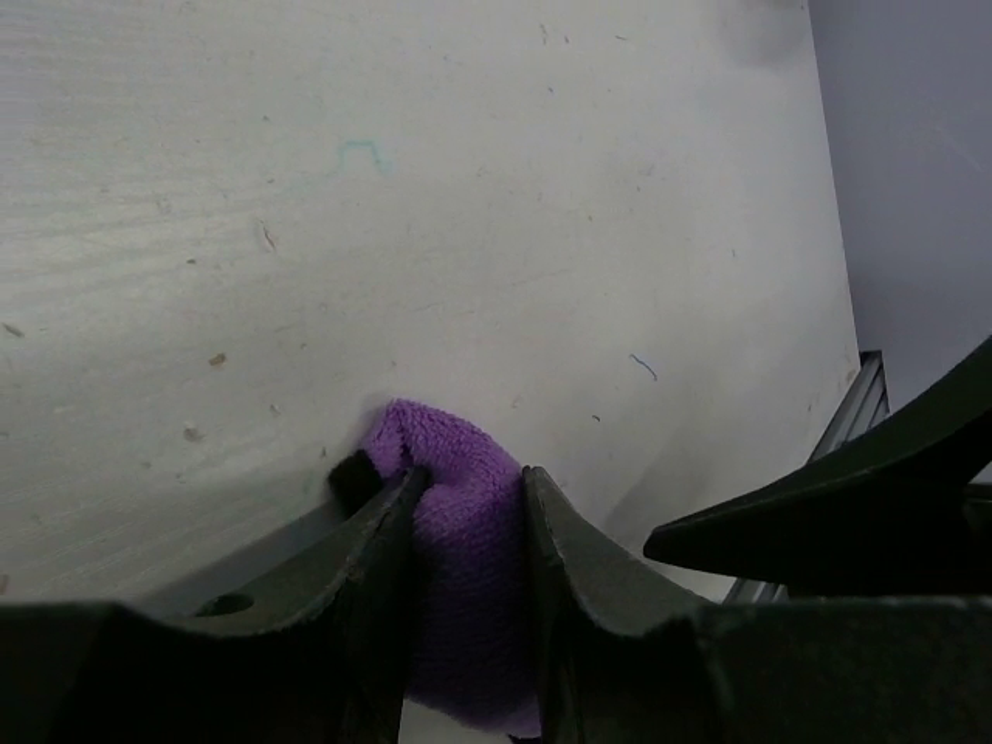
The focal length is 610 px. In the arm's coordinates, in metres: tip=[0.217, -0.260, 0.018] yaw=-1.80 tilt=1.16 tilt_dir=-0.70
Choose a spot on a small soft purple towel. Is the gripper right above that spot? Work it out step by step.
Small soft purple towel: at (473, 657)
Spot straight below the gripper: (472, 476)
Error right in the image: about -0.015 m
Error up in the image: about -0.035 m
Image right, in the arm's axes = (cos(yaw), sin(yaw)) = (cos(-1.80), sin(-1.80)) = (-0.227, -0.974)
Image up, in the arm's axes = (-sin(yaw), cos(yaw)) = (0.974, -0.227)
Move = error right * image right + error up * image up = -0.015 * (-0.227, -0.974) + (-0.035) * (0.974, -0.227) = (-0.031, 0.023) m
Target = tip + move = (0.217, -0.260) + (-0.031, 0.023) = (0.186, -0.237) m
Distance to move = sqrt((-0.031)^2 + 0.023^2) = 0.039 m
Lined up (within 0.02 m)? 0.039 >= 0.02, so no
